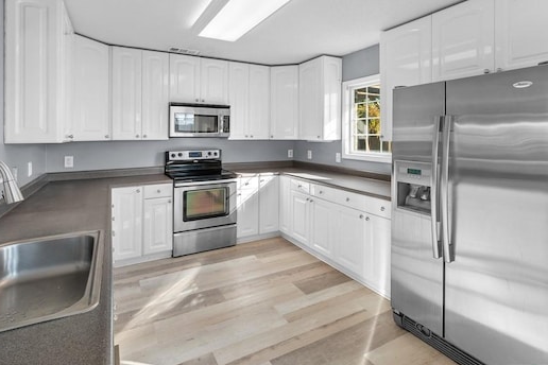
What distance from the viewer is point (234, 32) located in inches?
116

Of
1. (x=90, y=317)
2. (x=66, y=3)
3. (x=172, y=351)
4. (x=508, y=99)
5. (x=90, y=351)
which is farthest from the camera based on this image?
(x=66, y=3)

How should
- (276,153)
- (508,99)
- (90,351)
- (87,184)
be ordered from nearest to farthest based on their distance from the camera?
(90,351)
(508,99)
(87,184)
(276,153)

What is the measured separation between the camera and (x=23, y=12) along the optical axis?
2275 millimetres

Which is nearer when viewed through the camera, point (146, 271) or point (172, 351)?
point (172, 351)

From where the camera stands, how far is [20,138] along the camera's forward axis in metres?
2.25

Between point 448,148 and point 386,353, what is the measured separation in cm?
135

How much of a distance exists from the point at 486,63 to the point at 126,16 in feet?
9.19

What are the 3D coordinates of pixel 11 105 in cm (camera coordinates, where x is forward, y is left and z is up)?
(221, 175, 51)

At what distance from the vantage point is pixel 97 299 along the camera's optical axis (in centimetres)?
97

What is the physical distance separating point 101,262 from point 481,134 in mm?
1967

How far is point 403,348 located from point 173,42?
3479mm

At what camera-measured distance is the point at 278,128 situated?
4.61 metres

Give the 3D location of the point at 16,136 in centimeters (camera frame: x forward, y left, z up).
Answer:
(223, 173, 31)

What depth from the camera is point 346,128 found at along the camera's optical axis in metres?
4.09

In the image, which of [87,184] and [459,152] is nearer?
[459,152]

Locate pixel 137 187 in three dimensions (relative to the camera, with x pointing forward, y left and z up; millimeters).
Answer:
(3525, 1455, -51)

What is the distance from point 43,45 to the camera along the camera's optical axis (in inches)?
91.5

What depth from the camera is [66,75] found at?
2.50m

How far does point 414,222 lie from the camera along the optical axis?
2225 mm

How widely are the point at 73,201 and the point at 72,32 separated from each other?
5.17ft

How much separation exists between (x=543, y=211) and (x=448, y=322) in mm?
875

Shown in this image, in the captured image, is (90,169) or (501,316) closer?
(501,316)
